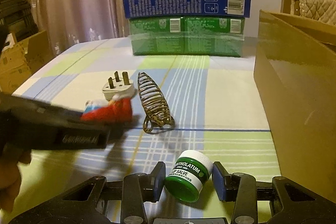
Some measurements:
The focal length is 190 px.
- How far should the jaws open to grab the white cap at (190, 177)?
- approx. 1.0 in
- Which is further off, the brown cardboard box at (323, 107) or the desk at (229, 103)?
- the desk
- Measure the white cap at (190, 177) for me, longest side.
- approx. 1.5 in
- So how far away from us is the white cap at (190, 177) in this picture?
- approx. 4.8 in
